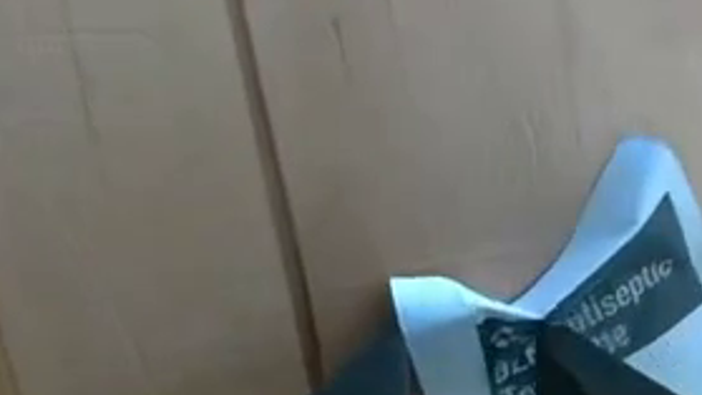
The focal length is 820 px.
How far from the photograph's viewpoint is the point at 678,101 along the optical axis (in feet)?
0.38

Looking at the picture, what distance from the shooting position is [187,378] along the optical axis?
0.334ft

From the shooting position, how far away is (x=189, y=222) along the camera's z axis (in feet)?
0.33

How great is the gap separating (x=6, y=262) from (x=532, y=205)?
0.07 m

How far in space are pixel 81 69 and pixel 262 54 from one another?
0.02 meters

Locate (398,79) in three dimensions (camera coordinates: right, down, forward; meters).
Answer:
(0.006, -0.015, 0.106)

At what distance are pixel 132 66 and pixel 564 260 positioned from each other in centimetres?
6.2

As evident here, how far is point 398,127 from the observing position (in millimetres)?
106

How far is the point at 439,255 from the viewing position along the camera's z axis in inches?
4.27

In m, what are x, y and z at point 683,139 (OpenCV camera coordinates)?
(0.048, -0.008, 0.116)

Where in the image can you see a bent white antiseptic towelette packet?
[597, 323]

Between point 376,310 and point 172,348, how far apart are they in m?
0.03

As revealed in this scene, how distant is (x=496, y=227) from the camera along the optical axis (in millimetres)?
110

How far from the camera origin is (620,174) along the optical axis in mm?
114

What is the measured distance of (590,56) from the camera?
112mm
